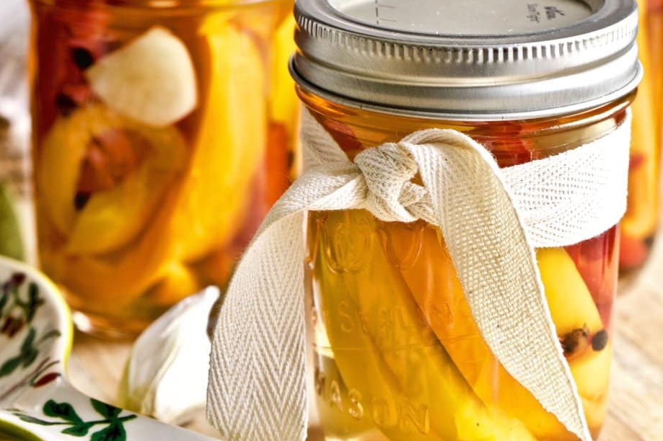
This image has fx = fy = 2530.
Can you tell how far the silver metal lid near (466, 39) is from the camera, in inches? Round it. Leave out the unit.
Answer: 20
